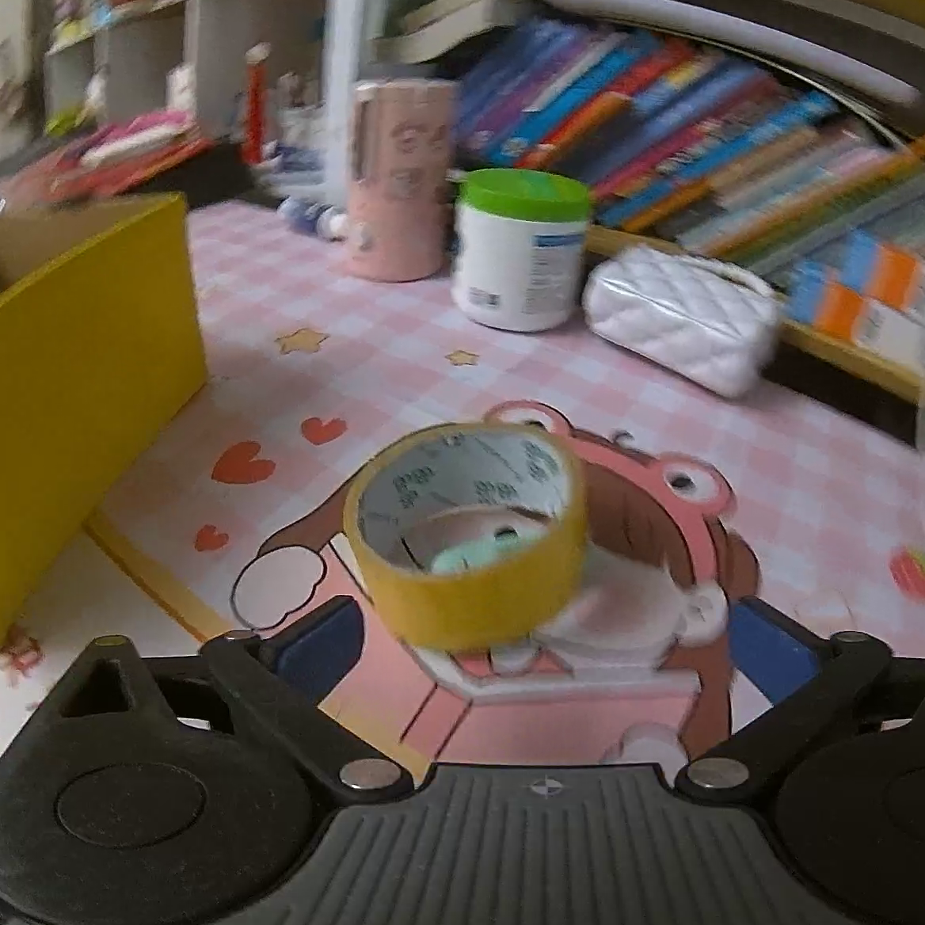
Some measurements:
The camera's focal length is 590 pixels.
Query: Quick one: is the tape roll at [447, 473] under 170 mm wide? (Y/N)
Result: Y
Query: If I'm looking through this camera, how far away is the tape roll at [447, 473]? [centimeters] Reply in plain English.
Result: Seen from the camera, the tape roll at [447, 473] lies at a depth of 25.1 cm.
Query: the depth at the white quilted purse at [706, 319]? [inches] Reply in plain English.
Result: The camera sees the white quilted purse at [706, 319] at a depth of 14.0 in.
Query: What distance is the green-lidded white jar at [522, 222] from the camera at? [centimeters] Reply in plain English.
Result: The distance between the lens and the green-lidded white jar at [522, 222] is 36.2 cm.
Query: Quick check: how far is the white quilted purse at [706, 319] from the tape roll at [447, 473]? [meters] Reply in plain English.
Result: The vector from the white quilted purse at [706, 319] to the tape roll at [447, 473] has a length of 0.201 m.
